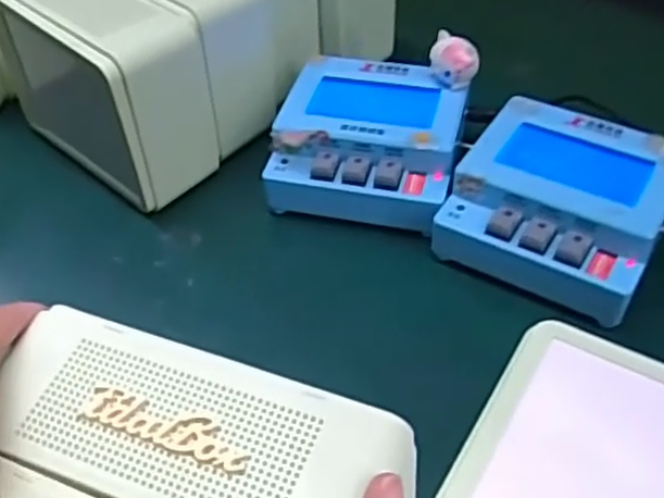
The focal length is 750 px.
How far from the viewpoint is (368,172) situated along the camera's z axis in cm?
41.0

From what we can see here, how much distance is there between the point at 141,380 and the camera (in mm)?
236

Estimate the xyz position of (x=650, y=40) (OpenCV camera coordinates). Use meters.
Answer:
(0.359, -0.235, 0.855)

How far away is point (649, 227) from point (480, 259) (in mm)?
82

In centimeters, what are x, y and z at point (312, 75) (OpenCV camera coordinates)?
(-1.2, -10.3, 44.9)

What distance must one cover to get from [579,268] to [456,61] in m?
0.14

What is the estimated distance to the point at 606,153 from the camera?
0.40 metres

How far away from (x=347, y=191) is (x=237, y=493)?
22.5 cm

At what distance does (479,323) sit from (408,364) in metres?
0.04

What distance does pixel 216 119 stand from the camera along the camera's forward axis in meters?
0.45

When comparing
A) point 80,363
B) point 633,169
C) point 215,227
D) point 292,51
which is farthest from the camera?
point 292,51

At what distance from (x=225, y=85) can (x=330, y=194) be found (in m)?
0.09

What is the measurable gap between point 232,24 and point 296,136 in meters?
0.07

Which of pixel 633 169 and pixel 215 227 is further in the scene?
pixel 215 227

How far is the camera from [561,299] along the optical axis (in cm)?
37.1

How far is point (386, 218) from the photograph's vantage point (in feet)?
1.34

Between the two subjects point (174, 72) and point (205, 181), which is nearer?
point (174, 72)

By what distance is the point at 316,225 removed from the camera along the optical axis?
43.5cm

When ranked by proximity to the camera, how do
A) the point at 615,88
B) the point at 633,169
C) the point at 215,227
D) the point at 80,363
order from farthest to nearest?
the point at 615,88, the point at 215,227, the point at 633,169, the point at 80,363

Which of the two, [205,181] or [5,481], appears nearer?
[5,481]

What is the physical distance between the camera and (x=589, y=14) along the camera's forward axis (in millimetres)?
914

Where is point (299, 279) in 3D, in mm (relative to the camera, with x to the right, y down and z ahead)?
(-18, 17, 414)
